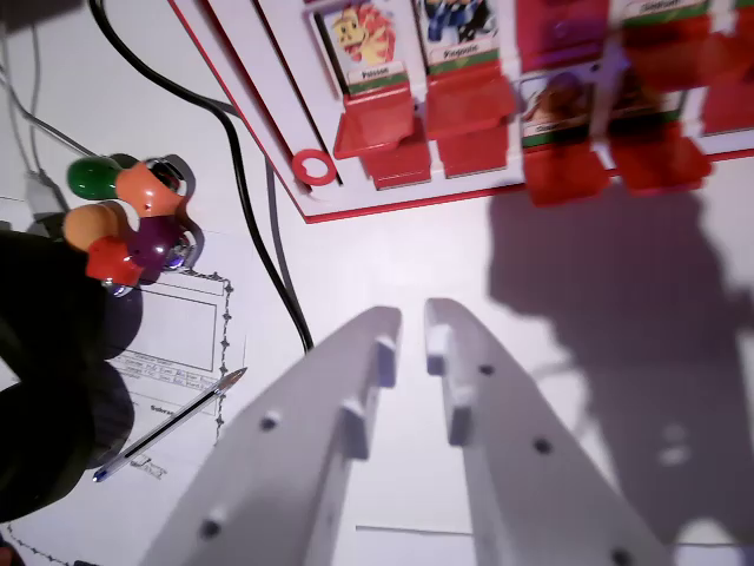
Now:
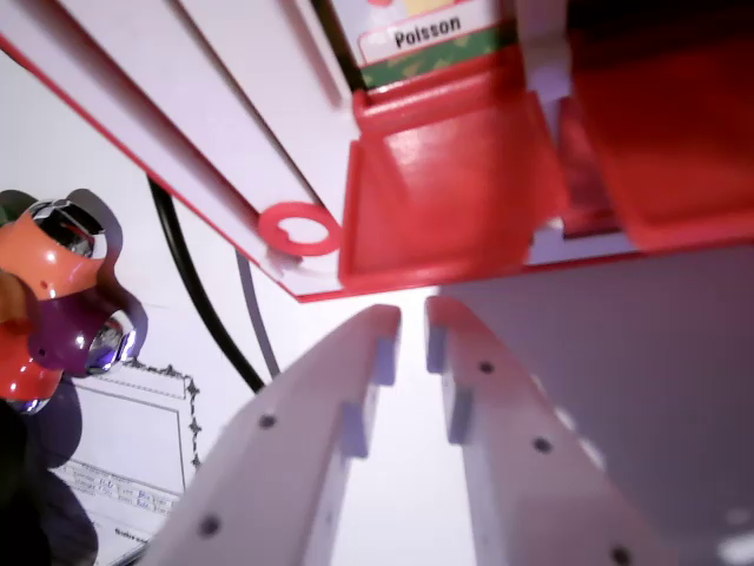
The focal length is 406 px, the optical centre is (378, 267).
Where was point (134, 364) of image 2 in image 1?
[190, 273]
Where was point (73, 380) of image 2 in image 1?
[141, 286]
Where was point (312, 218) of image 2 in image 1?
[320, 159]
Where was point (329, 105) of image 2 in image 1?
[333, 97]
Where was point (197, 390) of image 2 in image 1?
[232, 289]
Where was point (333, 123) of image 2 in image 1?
[334, 107]
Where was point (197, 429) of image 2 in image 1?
[228, 317]
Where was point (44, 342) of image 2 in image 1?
[138, 246]
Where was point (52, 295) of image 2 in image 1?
[149, 214]
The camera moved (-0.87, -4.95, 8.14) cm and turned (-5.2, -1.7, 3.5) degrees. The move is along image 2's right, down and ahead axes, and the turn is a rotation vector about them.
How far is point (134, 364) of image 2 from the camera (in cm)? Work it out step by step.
Same point in image 1: (190, 273)
Lens distortion: small
Corrected for the turn = (190, 273) rotated by (5.2, 1.7, -3.5) degrees = (204, 247)
Disparity in y = 247 − 364 = -117 px
Pixels from centre = 247 − 267 = -20 px
Depth = (focal length × move down − pixels from centre × move ahead) / disparity = (406 × (-4.95) − (-20) × 8.14) / (-117) = (-2009.7 − (-162.8)) / (-117) = -1846.9 / (-117) = 15.8 cm
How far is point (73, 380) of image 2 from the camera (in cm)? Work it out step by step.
Same point in image 1: (141, 286)
Lens distortion: small
Corrected for the turn = (141, 286) rotated by (5.2, 1.7, -3.5) degrees = (158, 263)
Disparity in y = 263 − 380 = -117 px
Pixels from centre = 263 − 267 = -4 px
Depth = (focal length × move down − pixels from centre × move ahead) / disparity = (406 × (-4.95) − (-4) × 8.14) / (-117) = (-2009.7 − (-32.56)) / (-117) = -1977.14 / (-117) = 16.9 cm
